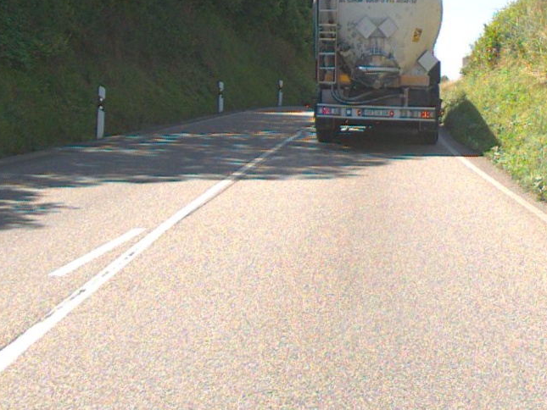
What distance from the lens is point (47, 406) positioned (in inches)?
260

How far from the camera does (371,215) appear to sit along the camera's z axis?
15.3m

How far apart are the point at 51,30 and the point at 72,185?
13171mm

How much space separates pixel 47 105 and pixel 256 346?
21024 mm

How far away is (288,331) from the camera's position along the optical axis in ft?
27.9

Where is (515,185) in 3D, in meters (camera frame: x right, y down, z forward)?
(3.49, -0.27, 19.69)

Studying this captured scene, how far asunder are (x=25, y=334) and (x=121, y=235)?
4945 millimetres

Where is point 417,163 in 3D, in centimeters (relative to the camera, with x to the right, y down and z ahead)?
(248, -68, 2343)

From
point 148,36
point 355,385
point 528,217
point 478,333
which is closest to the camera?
point 355,385

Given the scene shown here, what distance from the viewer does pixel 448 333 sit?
857 cm

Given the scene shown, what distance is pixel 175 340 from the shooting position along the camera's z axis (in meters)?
8.26

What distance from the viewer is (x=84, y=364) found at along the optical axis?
7.54 metres

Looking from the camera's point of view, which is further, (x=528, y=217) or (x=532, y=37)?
(x=532, y=37)

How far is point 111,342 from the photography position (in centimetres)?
816

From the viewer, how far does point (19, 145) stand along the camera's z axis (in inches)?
991

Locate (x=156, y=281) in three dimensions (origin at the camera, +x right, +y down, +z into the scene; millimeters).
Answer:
(-861, 538, 10431)

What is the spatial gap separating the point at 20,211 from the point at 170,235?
2.58 m

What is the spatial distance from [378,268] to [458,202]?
6196mm

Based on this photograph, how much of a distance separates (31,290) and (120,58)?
92.5 ft

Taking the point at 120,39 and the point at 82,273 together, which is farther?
the point at 120,39

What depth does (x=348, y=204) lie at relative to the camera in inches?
653

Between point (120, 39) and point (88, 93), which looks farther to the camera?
point (120, 39)

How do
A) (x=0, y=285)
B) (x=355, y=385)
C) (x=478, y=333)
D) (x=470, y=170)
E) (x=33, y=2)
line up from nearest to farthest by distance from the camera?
(x=355, y=385) < (x=478, y=333) < (x=0, y=285) < (x=470, y=170) < (x=33, y=2)
